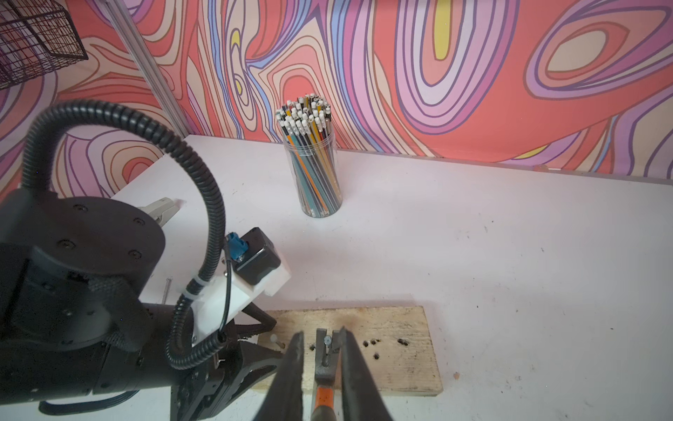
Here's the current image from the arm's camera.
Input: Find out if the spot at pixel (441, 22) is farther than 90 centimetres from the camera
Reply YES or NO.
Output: NO.
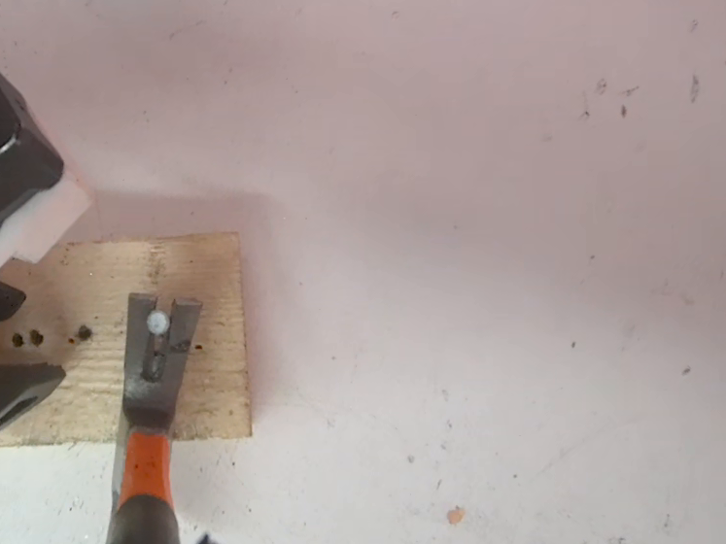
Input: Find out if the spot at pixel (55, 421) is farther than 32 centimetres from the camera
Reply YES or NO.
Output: NO.
